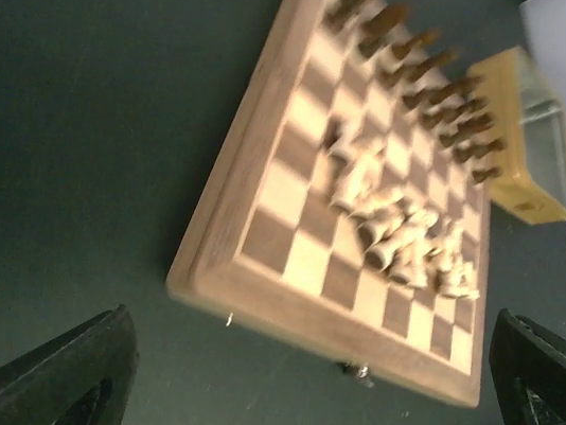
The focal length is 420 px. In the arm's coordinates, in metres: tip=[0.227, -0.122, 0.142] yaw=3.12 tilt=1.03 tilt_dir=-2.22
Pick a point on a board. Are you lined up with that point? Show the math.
Board: at (269, 258)
Where the gripper would land if it went straight down: (101, 330)
Offset right in the picture: about 0.077 m
Offset up in the picture: about 0.041 m
Picture right, in the arm's axes = (cos(yaw), sin(yaw)) = (cos(3.12), sin(3.12)) = (-1.000, 0.022)
Picture up, in the arm's axes = (-sin(yaw), cos(yaw)) = (-0.022, -1.000)
Move = offset right * picture right + offset up * picture up = 0.077 * (-1.000, 0.022) + 0.041 * (-0.022, -1.000) = (-0.078, -0.039) m
Target = tip + move = (0.227, -0.122) + (-0.078, -0.039) = (0.149, -0.161) m
Length of the move = sqrt((-0.078)^2 + (-0.039)^2) = 0.087 m
Lined up (within 0.02 m)? 0.087 >= 0.02, so no
